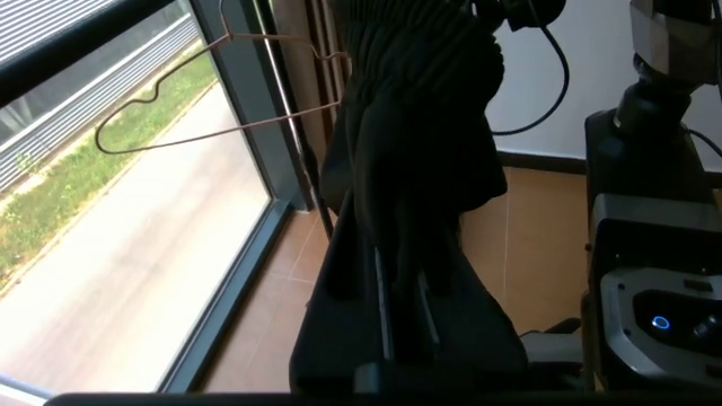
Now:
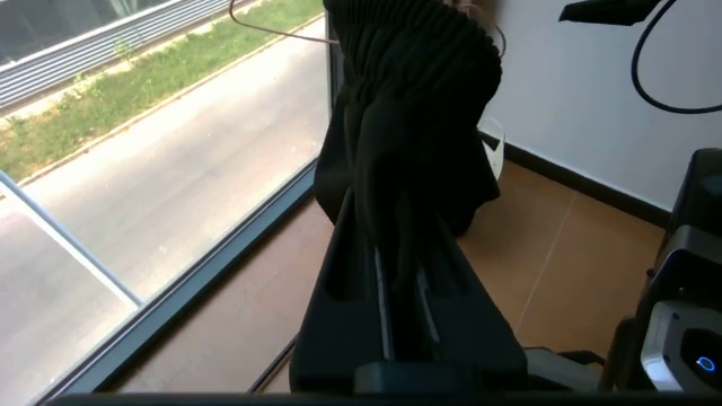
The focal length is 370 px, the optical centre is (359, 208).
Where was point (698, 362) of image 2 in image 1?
[654, 323]
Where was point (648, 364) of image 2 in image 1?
[611, 339]
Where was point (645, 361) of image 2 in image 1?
[609, 336]
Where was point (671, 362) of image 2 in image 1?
[630, 332]
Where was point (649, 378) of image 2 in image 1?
[615, 353]
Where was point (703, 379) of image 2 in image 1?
[660, 338]
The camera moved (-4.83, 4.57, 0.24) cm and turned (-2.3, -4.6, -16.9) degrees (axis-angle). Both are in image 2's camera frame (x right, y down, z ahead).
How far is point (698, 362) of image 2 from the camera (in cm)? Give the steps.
Match in image 1: (654, 323)
Lens distortion: small
Corrected for the turn = (654, 323) rotated by (2.3, 4.6, 16.9) degrees = (652, 403)
Parallax in x = 652 - 698 = -46 px
Pixels from centre = 652 - 359 = 293 px
Depth = (focal length * move right - pixels from centre * move ahead) / parallax = (370 * (-4.83) - 293 * 0.24) / (-46) = (-1787.1 - 70.32) / (-46) = -1857.42 / (-46) = 40.4 cm
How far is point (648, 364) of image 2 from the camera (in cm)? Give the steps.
Match in image 1: (611, 339)
Lens distortion: small
Corrected for the turn = (611, 339) rotated by (2.3, 4.6, 16.9) degrees = (602, 404)
Parallax in x = 602 - 648 = -46 px
Pixels from centre = 602 - 359 = 243 px
Depth = (focal length * move right - pixels from centre * move ahead) / parallax = (370 * (-4.83) - 243 * 0.24) / (-46) = (-1787.1 - 58.32) / (-46) = -1845.42 / (-46) = 40.1 cm
